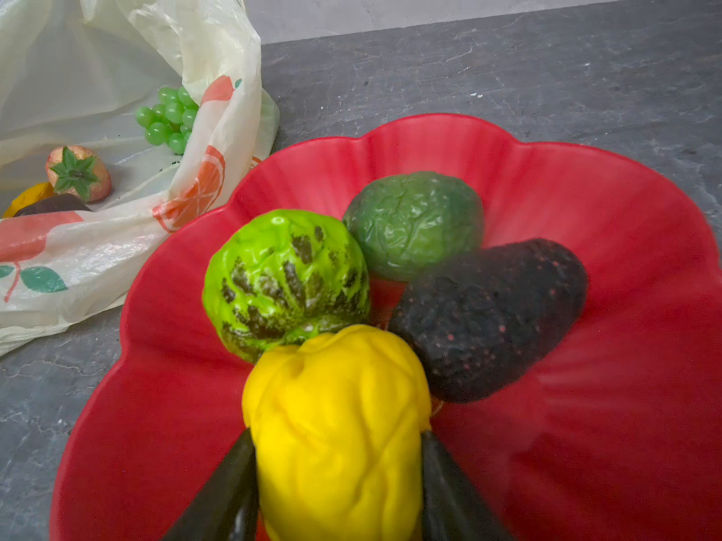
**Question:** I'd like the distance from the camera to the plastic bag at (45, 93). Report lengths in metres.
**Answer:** 0.254 meters

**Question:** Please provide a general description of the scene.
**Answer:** A red dish with a scalloped rim stands on a dark grey, marbled surface, with several imitation fruits or vegetables in and above it. To the left, an open plastic bag printed with fruit designs contains further items, including a bunch of green grapes.

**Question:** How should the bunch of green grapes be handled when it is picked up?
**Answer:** It should be gripped gently around the bunch so that the individual grapes are not pulled off.

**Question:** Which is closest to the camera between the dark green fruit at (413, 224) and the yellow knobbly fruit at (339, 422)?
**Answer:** the yellow knobbly fruit

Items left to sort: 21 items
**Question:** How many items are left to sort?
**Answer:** 21 items

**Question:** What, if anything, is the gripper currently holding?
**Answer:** The gripper is holding a bright yellow, lumpy imitation fruit or vegetable between its black fingers.

